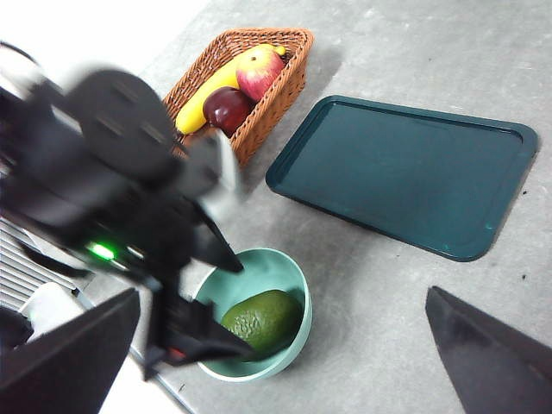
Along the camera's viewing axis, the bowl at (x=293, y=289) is 381 mm out.
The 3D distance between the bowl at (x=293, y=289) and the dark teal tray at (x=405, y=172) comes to 174 mm.
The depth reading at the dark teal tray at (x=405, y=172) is 420 mm.
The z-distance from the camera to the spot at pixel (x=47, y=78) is 202 mm.
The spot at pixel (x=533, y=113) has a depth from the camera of 404 mm.
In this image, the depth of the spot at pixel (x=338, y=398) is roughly 327 mm.
